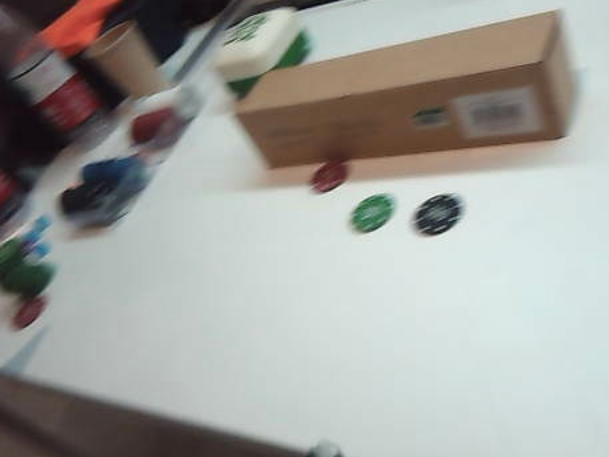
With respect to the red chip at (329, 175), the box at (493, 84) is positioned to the right in the frame.
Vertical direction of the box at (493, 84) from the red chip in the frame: up
